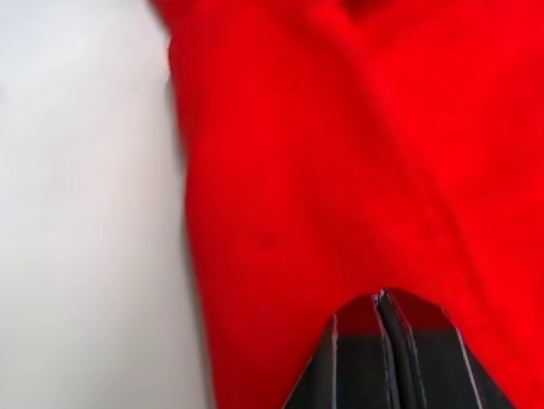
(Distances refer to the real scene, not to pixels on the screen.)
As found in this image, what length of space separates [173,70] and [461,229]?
0.086 meters

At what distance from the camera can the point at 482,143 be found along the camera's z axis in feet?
0.389

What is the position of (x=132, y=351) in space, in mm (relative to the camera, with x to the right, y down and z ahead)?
(-28, 29, 114)

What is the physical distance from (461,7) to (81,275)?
11.2 cm

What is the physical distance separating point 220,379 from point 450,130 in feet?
0.233

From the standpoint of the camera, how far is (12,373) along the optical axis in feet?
0.389

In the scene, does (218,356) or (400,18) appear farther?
(400,18)

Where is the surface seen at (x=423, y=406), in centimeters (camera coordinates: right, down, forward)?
(1.7, 2.2, 6.0)

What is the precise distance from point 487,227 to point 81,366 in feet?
0.278

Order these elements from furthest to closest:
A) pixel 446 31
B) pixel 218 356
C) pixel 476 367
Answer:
pixel 446 31, pixel 218 356, pixel 476 367

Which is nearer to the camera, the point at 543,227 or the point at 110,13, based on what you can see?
the point at 543,227

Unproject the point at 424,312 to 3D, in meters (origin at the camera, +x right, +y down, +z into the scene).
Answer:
(0.021, 0.015, 0.076)

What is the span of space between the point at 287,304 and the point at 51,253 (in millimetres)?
63

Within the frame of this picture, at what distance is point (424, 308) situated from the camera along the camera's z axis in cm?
7.7

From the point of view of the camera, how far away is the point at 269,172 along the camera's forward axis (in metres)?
0.117

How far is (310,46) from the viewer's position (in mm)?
139

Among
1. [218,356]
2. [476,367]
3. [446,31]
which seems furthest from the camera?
[446,31]

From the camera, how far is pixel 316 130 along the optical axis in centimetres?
12.3

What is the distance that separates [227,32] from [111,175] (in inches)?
1.77

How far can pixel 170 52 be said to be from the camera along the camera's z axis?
15.8 cm

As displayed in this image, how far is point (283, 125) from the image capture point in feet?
0.407

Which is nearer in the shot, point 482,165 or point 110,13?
point 482,165

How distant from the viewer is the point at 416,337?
0.069m
